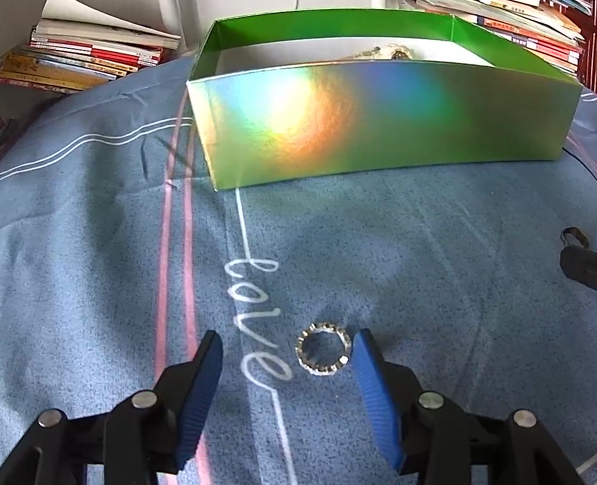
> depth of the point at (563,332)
Close to 119mm.
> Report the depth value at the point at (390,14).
That's 289mm.
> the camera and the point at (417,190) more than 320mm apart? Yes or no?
no
